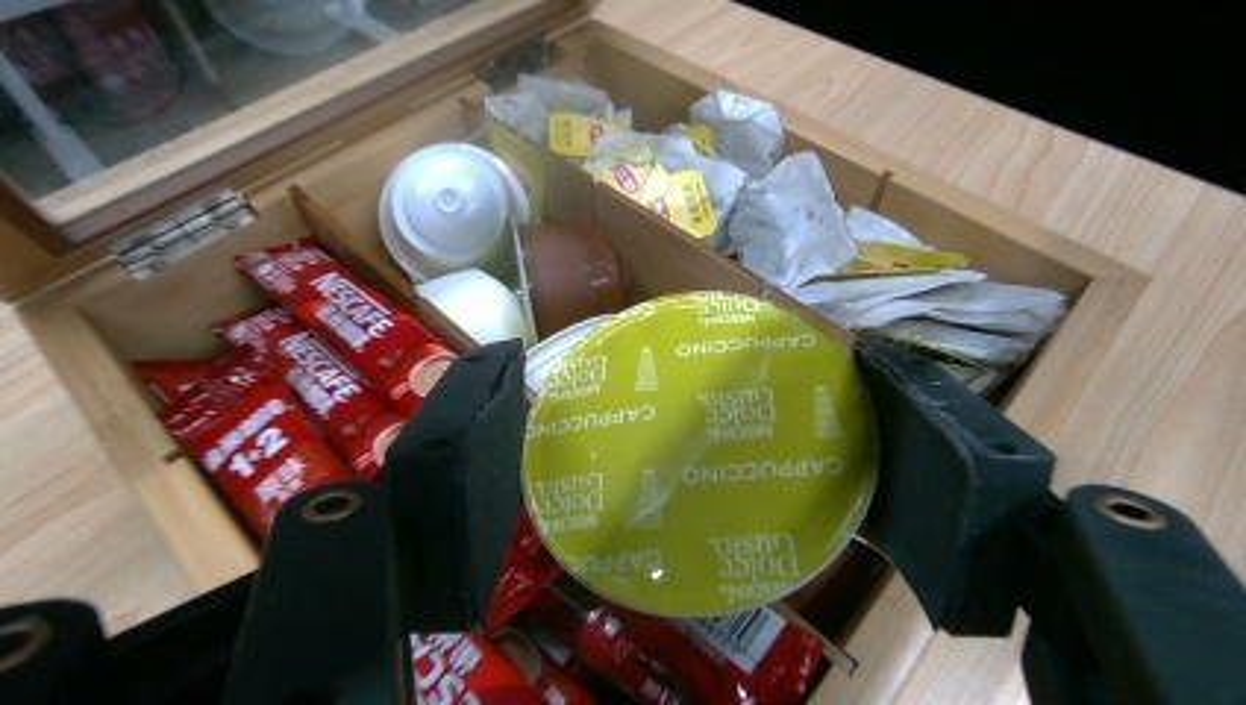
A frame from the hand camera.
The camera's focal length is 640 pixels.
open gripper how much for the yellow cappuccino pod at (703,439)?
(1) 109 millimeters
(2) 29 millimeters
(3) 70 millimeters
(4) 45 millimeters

(4) 45 millimeters

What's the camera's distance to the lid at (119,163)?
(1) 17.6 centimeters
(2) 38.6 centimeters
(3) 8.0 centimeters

(1) 17.6 centimeters

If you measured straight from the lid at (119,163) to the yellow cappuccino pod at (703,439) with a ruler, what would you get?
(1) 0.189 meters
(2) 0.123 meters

(1) 0.189 meters

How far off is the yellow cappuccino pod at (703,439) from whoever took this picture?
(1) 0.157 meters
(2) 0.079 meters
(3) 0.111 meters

(2) 0.079 meters

